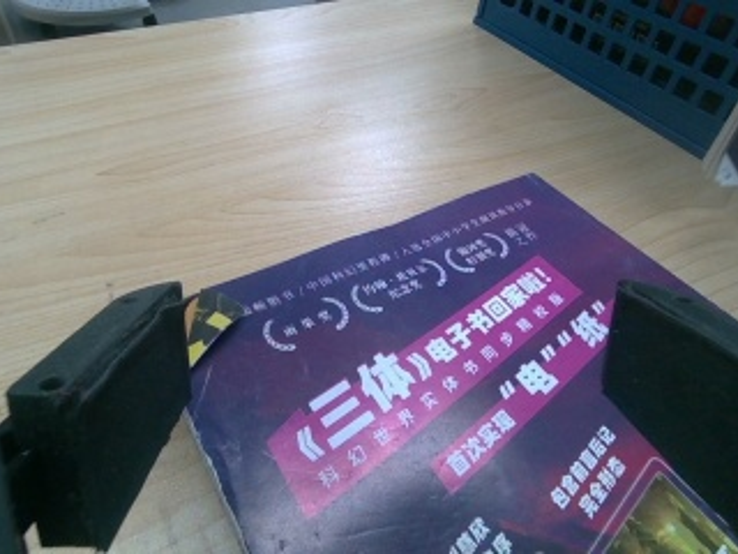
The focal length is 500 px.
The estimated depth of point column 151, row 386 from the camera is 7.9 cm.
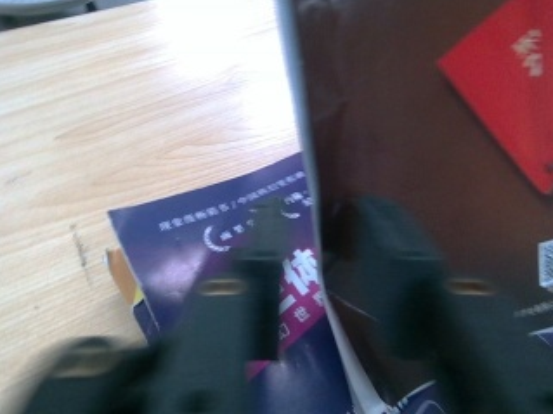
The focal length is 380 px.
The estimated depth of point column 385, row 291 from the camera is 7.7 cm.
